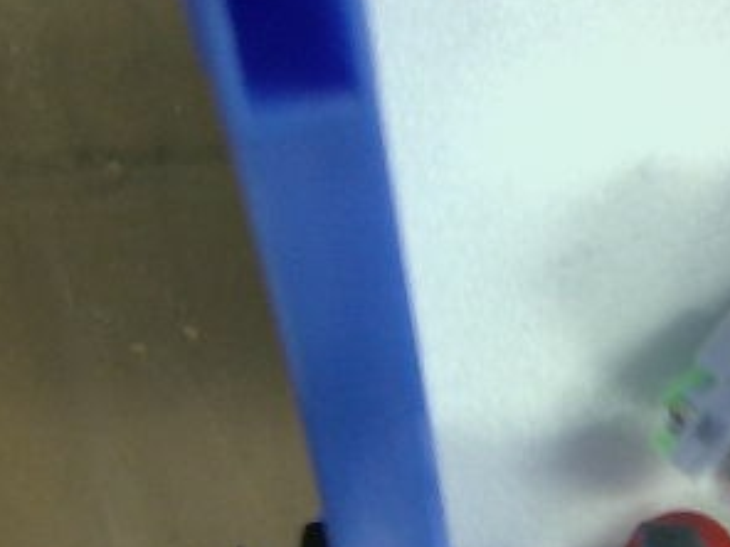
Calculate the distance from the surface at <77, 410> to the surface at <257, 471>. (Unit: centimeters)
approx 5.2 cm
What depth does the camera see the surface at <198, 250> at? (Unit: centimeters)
28.2 cm from the camera.
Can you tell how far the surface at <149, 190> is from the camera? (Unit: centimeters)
Roughly 27.2 cm.
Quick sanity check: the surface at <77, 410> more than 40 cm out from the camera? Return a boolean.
false
